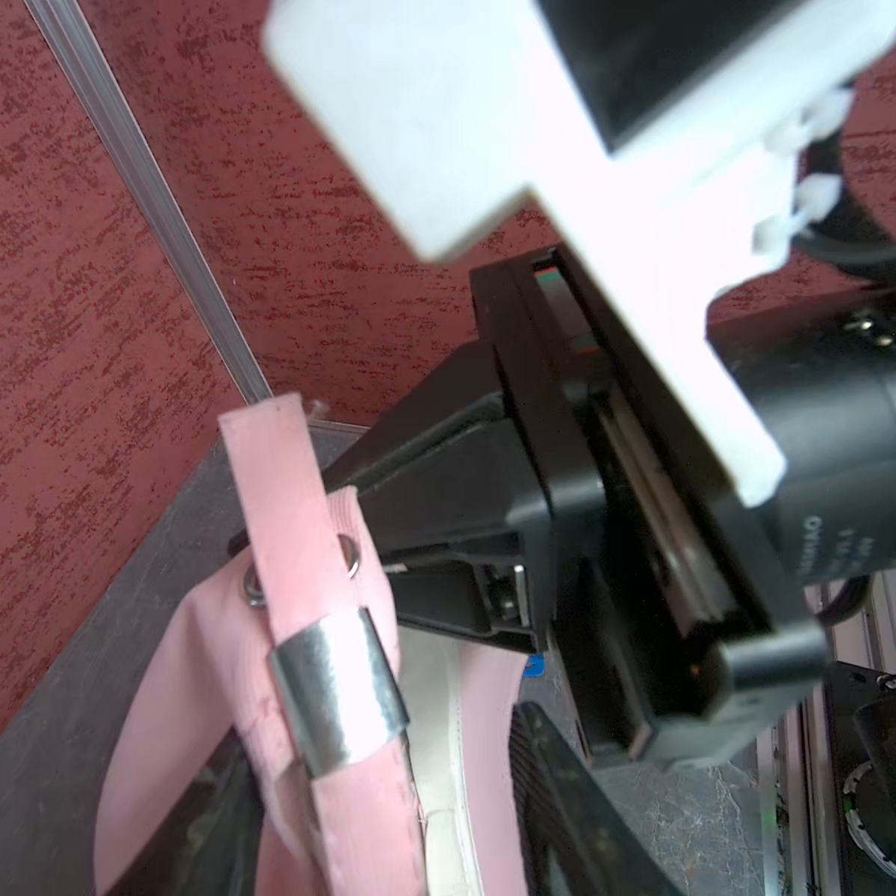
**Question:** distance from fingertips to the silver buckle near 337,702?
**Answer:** 20 mm

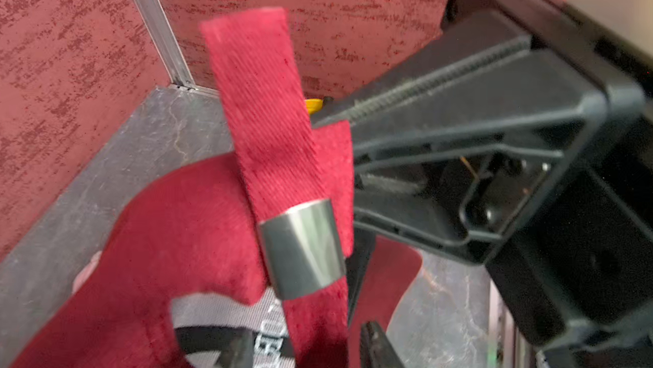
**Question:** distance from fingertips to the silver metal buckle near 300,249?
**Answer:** 33 mm

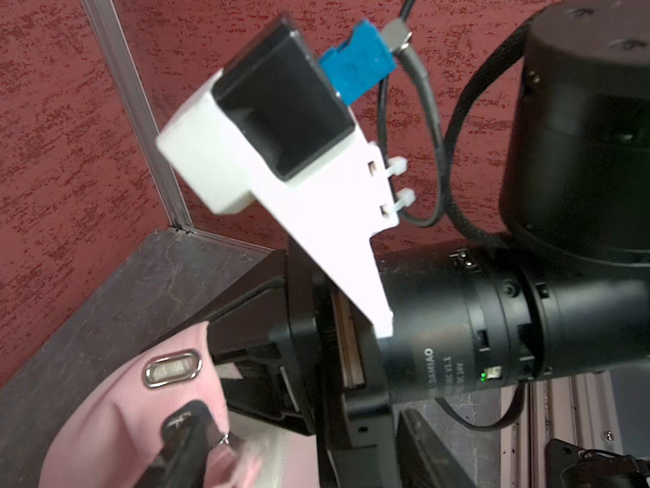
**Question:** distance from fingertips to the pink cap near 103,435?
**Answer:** 86 mm

